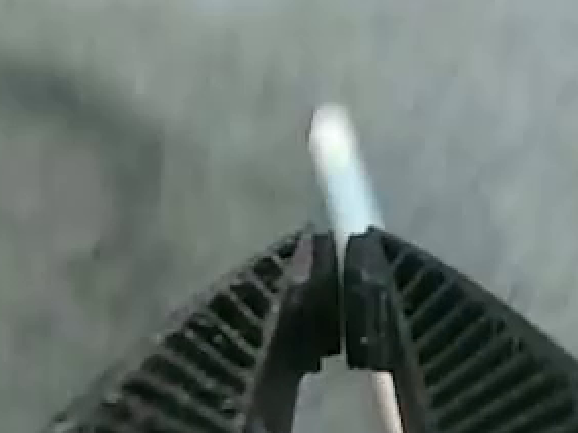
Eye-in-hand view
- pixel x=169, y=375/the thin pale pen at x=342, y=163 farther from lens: The thin pale pen at x=342, y=163.
